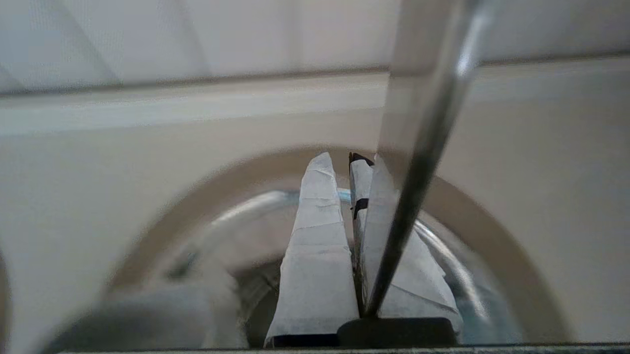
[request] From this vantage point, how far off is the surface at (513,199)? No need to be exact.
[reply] Approximately 0.25m.
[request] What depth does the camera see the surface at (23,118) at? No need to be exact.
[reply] Approximately 0.27m.
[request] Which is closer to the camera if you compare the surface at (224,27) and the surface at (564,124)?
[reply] The surface at (224,27).
